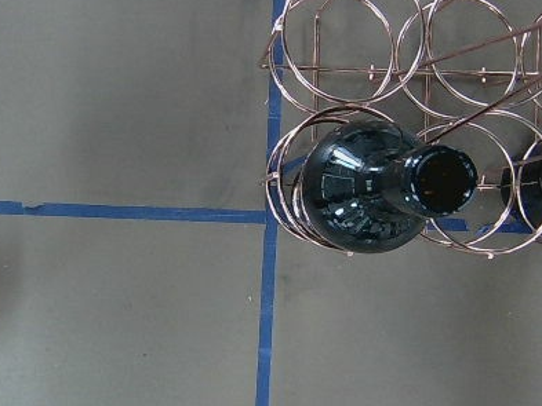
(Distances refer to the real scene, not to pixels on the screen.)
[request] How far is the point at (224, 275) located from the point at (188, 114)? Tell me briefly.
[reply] Approximately 12.7 cm.
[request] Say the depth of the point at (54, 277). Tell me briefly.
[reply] Roughly 47.6 cm from the viewpoint.
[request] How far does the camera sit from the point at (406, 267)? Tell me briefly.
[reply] Roughly 50.5 cm from the viewpoint.
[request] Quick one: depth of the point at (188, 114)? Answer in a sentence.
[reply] It's about 48.5 cm away.
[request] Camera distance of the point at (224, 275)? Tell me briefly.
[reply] Approximately 49.0 cm.
